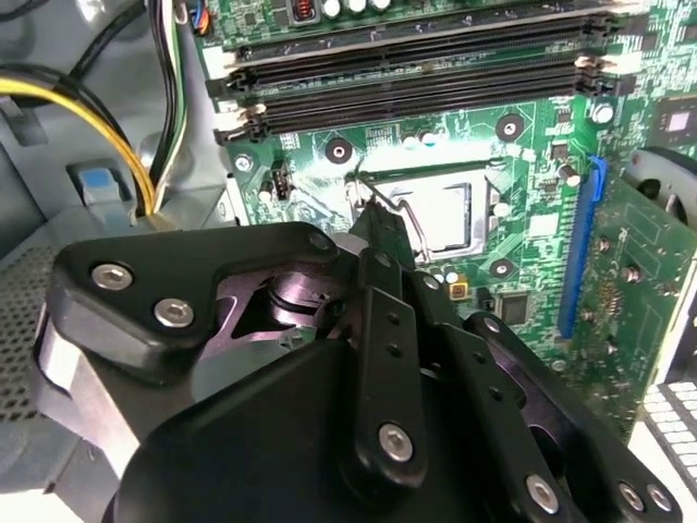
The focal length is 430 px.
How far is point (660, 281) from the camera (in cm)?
15.5
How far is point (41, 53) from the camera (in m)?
0.181
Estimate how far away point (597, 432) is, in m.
0.093
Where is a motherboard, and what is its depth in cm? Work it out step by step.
Pixel: (494, 120)
Endpoints: (239, 217), (686, 217)
Size in pixels = 686 − 239 = 447 px
True size ≈ 18.9 cm
Distance = focal length × true size ÷ size in pixels = 430 × 18.9 ÷ 447 = 18.2 cm
